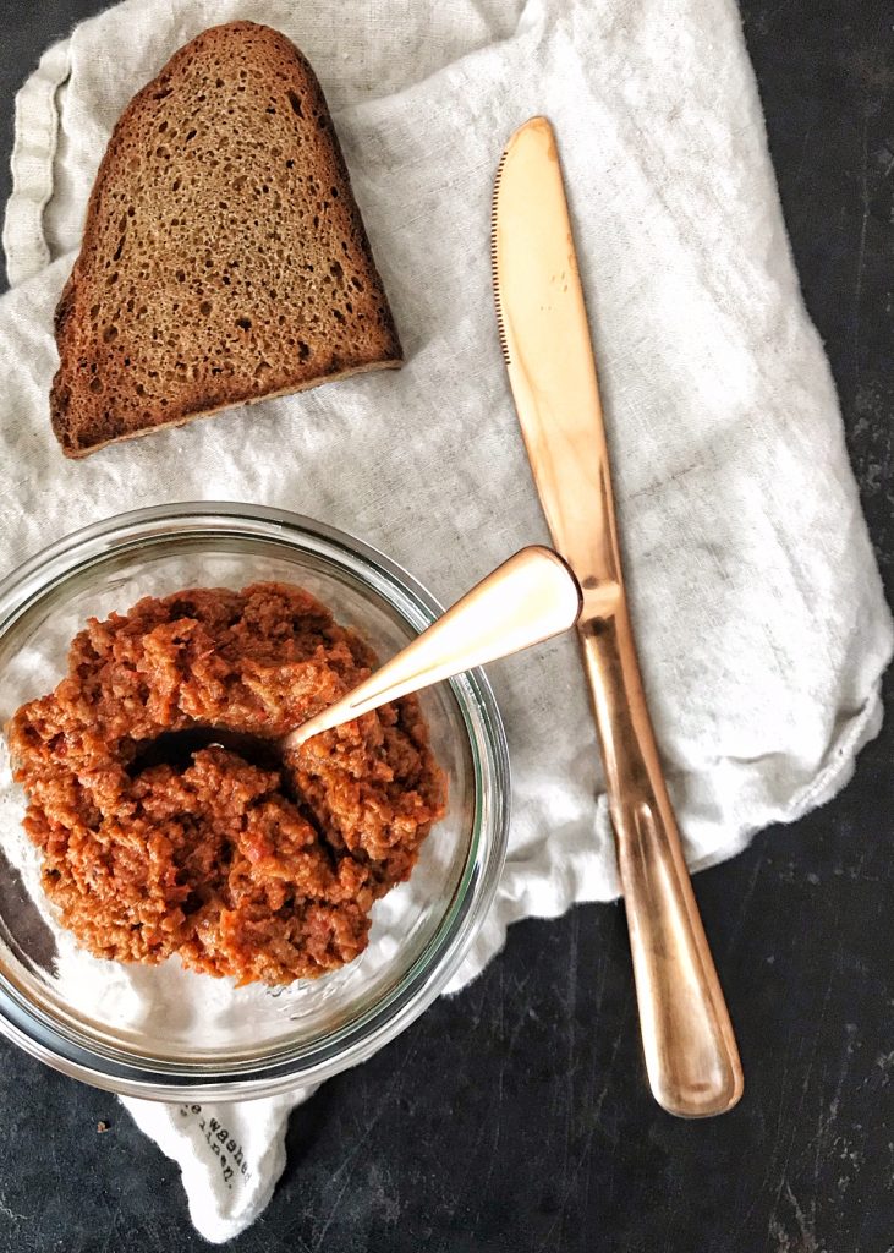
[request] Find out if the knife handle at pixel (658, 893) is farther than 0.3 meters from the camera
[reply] Yes.
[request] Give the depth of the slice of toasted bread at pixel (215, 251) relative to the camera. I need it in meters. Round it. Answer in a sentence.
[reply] The depth of the slice of toasted bread at pixel (215, 251) is 0.36 meters.
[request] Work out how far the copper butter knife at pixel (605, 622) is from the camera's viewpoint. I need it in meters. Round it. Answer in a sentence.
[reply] The copper butter knife at pixel (605, 622) lies at roughly 0.36 meters from the camera.
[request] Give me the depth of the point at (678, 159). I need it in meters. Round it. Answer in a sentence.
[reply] The distance from the camera to the point at (678, 159) is 0.37 meters.
